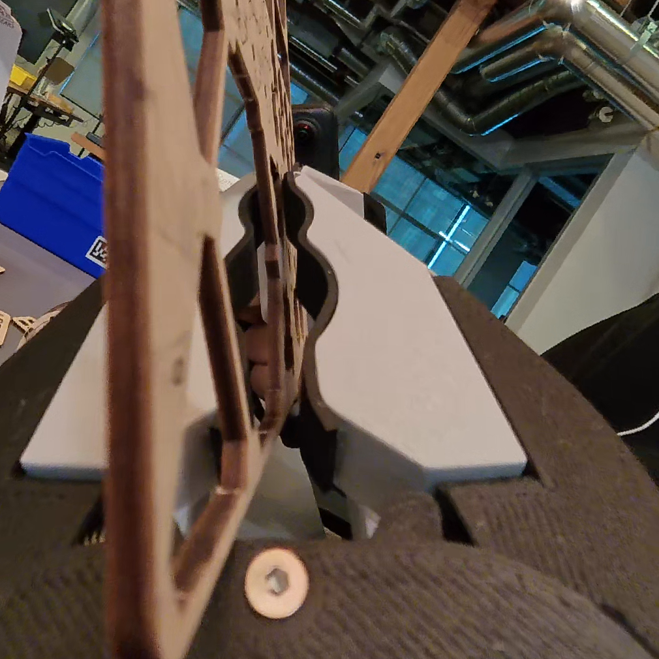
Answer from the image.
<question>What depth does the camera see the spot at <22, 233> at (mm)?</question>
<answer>Roughly 557 mm.</answer>
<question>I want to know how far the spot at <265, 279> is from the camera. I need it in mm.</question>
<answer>About 122 mm.</answer>
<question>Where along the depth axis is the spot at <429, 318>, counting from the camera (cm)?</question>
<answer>9 cm from the camera.</answer>
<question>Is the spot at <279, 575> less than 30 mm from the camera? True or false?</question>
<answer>False.</answer>
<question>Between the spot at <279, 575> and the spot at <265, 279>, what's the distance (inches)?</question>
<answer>Looks like 3 in.</answer>
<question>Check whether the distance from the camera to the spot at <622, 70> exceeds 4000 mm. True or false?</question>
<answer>False.</answer>
